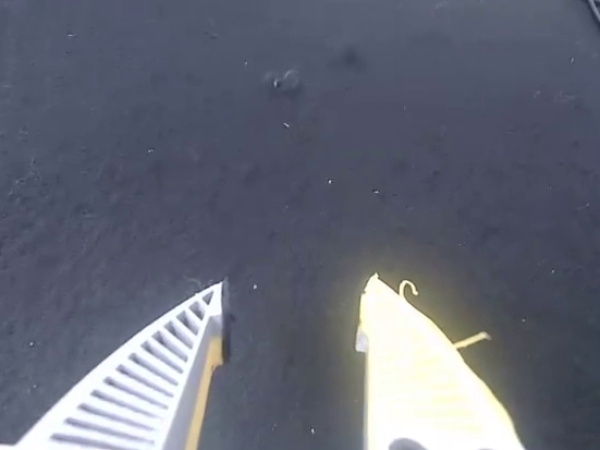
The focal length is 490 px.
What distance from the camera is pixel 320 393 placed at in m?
0.187

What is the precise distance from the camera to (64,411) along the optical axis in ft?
0.261

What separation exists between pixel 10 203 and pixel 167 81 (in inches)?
4.39

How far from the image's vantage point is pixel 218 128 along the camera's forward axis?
0.267 m

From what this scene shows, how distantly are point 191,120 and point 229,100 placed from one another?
26mm

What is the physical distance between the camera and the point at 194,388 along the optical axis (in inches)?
3.74

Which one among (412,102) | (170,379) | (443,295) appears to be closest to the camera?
(170,379)

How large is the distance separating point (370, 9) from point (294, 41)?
0.213 feet

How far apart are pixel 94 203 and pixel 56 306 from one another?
55 millimetres

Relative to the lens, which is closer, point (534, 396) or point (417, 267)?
point (534, 396)

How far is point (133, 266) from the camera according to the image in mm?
213

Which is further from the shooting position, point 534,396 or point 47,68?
point 47,68

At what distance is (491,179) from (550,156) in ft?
0.126

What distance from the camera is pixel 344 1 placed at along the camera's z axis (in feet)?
1.136

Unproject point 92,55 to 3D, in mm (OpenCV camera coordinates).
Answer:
(-128, -105, 300)

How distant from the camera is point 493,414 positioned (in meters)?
0.083

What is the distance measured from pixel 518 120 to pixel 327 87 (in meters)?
0.108

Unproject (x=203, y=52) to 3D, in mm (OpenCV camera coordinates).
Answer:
(-60, -107, 306)

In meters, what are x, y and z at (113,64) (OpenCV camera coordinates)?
(-0.113, -0.097, 0.296)

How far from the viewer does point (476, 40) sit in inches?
12.73

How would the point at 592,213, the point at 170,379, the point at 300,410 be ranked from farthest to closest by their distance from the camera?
the point at 592,213 > the point at 300,410 > the point at 170,379

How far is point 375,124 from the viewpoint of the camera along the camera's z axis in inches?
10.82

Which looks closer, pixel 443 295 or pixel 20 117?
pixel 443 295
